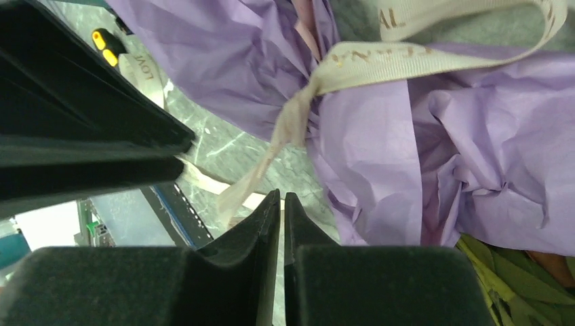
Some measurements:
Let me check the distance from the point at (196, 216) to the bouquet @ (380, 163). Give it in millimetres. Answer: about 342 millimetres
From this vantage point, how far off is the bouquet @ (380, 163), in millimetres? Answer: about 123 millimetres
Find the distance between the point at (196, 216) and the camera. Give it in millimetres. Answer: about 410 millimetres
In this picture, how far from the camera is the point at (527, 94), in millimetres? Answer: about 112 millimetres
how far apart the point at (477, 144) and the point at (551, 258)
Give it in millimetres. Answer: about 76 millimetres
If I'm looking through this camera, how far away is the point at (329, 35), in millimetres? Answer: about 175 millimetres
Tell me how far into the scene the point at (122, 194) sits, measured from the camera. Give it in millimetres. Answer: about 606 millimetres
